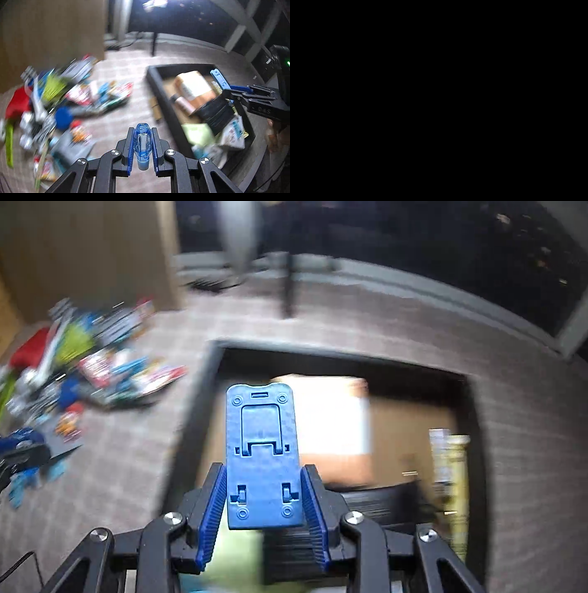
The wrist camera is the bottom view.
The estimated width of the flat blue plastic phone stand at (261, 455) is 0.04 metres.
